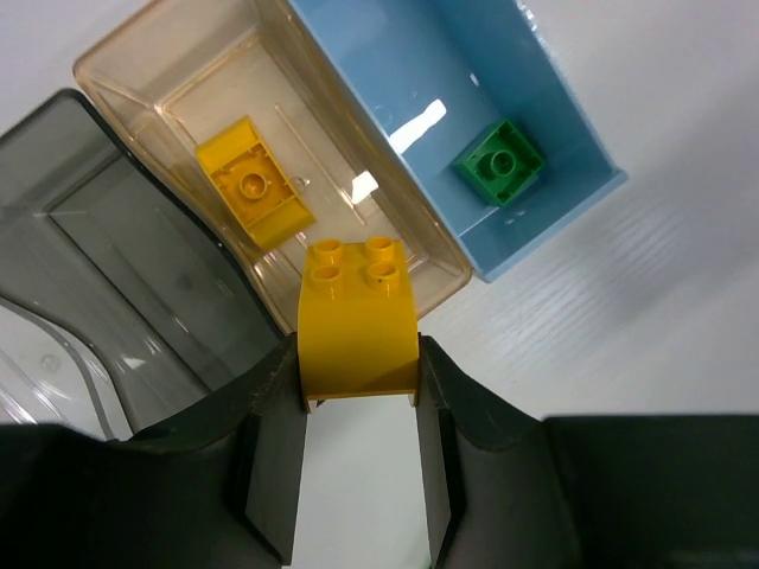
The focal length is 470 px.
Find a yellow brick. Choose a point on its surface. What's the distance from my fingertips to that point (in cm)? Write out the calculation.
Where the fingertips would meet: pixel (362, 342), depth ≈ 14.9 cm
Yellow brick: pixel (357, 313), depth ≈ 12.4 cm
Ahead = object depth − fingertip depth = 12.4 − 14.9 = -2.5 cm
Right of the fingertips ≈ 0.0 cm
Down from the fingertips ≈ -1.1 cm
Straight-line distance = √(ahead² + right² + down²) = √((-2.5)² + 0.0² + (-1.1)²) = 2.7 cm
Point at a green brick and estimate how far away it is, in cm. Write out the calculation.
Position in the image: (499, 165)
Edges: (474, 189), (524, 139)
Size in the image = √((524 − 474)² + (189 − 139)²) = 71 px
Physical size ≈ 3.5 cm
Depth = focal length × physical size / size in the image = 470 × 3.5 / 71 = 23.2 cm
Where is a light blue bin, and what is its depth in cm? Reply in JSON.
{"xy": [439, 70], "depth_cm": 24.3}
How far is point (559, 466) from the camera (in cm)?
3.6
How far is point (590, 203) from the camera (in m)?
0.191
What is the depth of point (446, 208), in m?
0.256
